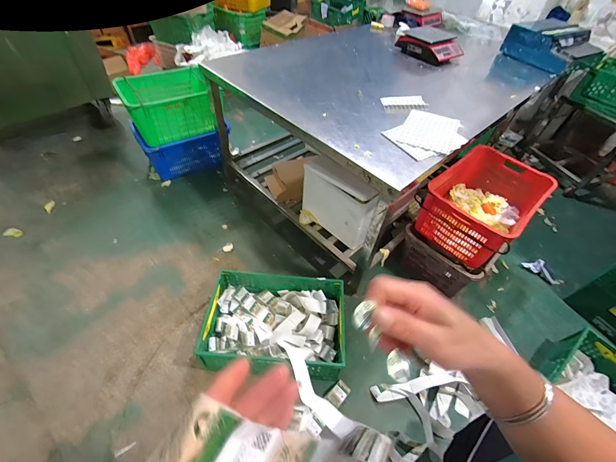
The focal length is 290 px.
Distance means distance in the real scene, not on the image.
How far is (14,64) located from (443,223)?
2683 mm

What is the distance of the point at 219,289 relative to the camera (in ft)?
4.394

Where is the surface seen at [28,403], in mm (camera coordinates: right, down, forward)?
(-1099, 676, 1139)

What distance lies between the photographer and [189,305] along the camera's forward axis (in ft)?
4.757

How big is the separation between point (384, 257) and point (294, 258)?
1.626ft

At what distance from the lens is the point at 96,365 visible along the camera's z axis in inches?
49.21

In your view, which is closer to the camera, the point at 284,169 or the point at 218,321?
the point at 218,321

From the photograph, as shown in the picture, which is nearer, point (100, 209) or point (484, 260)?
point (484, 260)

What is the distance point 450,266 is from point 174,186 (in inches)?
70.84

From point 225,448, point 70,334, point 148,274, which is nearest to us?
point 225,448

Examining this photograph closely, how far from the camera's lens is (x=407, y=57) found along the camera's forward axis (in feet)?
6.206

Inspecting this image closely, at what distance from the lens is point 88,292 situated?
1.460m

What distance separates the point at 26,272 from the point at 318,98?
1.690 m

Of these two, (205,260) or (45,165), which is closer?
(205,260)

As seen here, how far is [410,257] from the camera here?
156.5cm

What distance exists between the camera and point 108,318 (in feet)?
4.511

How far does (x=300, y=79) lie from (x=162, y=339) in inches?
55.73

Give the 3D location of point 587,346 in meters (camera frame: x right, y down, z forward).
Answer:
(1.249, 0.514, 1.294)

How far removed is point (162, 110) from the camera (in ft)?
5.678

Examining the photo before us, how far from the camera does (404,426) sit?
1.185 m

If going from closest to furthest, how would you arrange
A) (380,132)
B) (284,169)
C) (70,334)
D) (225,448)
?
(225,448)
(380,132)
(70,334)
(284,169)

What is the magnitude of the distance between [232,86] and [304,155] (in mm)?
747

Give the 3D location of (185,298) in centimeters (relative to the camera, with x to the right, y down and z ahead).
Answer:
(-62.4, 34.4, 148.2)
